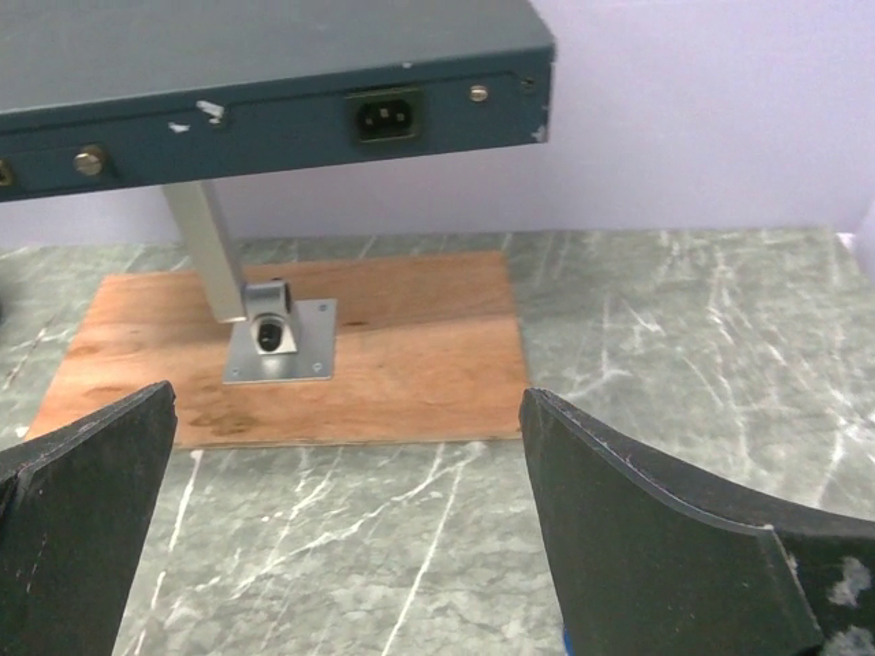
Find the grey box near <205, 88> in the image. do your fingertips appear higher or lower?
lower
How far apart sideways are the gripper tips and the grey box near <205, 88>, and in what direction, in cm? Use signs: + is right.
-6.2
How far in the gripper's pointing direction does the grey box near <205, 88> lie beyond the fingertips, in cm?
15.0
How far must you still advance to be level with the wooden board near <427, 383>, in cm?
21.1
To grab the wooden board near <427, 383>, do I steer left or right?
right
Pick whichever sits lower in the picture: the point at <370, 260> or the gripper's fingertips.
the gripper's fingertips
